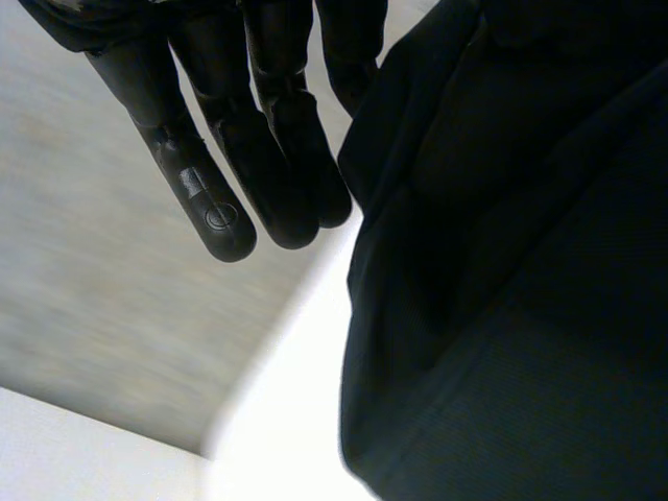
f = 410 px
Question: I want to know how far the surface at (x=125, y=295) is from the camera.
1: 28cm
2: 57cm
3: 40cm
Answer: 2

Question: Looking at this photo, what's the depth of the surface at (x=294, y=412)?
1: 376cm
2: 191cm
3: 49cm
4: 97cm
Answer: 3

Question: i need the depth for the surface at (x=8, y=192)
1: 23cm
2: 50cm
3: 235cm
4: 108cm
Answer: 2

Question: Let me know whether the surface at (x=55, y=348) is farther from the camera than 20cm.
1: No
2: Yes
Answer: 2

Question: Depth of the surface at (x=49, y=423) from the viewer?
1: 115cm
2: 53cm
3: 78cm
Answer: 2

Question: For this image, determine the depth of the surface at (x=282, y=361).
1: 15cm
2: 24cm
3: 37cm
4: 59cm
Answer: 4

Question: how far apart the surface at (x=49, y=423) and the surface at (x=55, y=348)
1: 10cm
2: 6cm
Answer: 1

